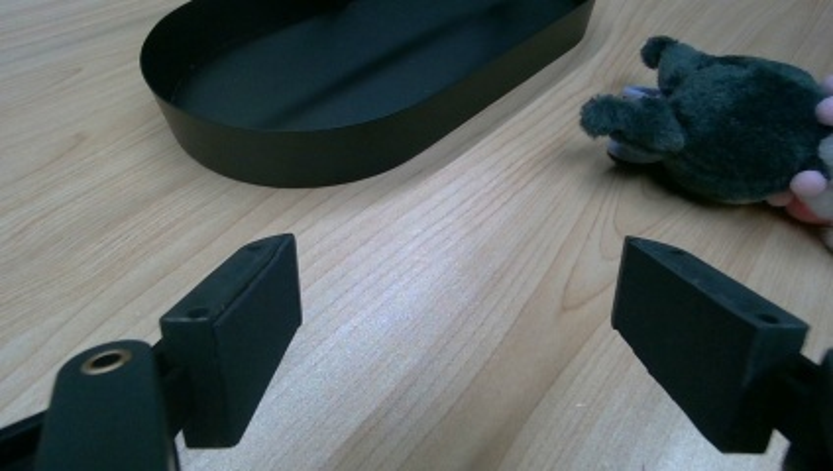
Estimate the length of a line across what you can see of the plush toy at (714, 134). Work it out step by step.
Actual size ~ 6.0 cm
Edges: (700, 195), (733, 55)
Size in the image = sqrt((733 - 700)**2 + (195 - 55)**2) = 144 px
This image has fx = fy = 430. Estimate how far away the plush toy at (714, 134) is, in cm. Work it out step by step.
Depth = focal length * actual size / size in the image = 430 * 6.0 / 144 = 17.9 cm
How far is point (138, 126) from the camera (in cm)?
21.0
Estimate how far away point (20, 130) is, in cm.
20.5
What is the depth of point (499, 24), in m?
0.285
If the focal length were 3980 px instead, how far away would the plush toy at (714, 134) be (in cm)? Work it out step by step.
Depth = focal length * actual size / size in the image = 3980 * 6.0 / 144 = 165.8 cm
